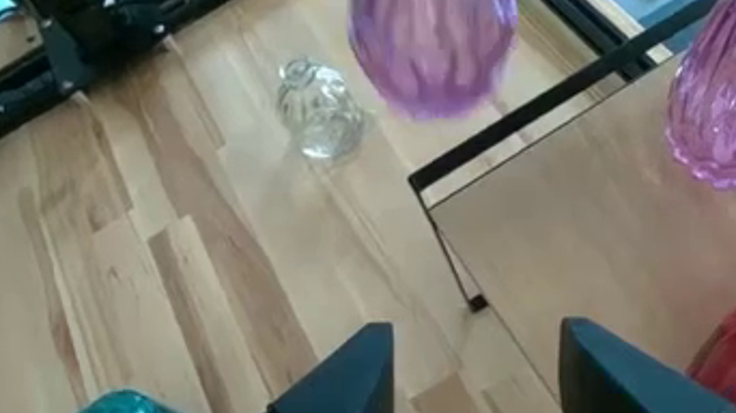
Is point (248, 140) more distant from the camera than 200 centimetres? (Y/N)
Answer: N
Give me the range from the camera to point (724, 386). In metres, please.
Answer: 0.260 metres
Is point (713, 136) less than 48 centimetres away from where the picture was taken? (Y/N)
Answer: Y
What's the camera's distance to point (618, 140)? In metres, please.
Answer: 0.361 metres
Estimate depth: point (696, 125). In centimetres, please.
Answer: 31.6 centimetres
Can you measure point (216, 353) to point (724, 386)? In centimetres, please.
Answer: 38.2 centimetres
